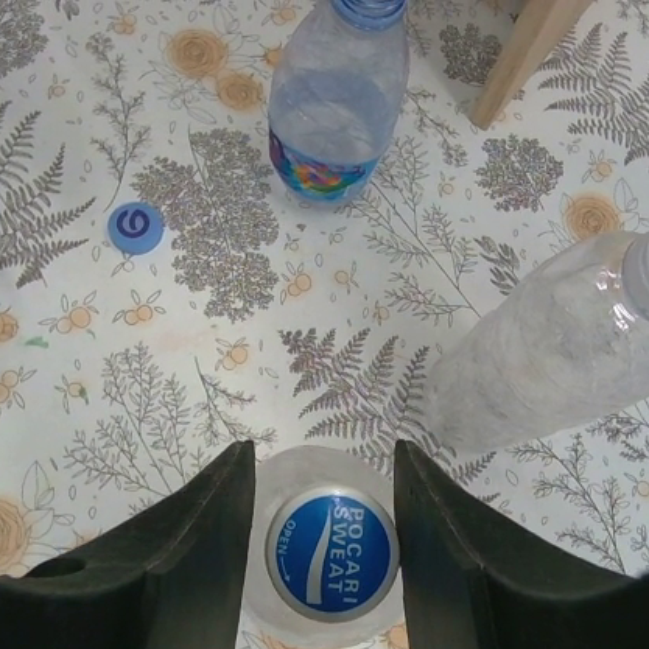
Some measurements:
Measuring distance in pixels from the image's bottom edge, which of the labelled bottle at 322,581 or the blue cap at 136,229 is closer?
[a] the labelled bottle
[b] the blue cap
[a]
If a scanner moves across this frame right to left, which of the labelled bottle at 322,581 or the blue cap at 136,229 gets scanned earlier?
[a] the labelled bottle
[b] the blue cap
[a]
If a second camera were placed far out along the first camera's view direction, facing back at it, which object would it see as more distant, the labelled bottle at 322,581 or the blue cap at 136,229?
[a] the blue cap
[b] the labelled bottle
[b]
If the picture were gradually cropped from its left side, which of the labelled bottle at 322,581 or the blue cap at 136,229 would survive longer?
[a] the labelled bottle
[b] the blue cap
[a]
